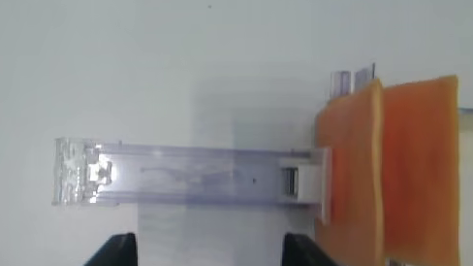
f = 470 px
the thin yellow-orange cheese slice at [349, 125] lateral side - right
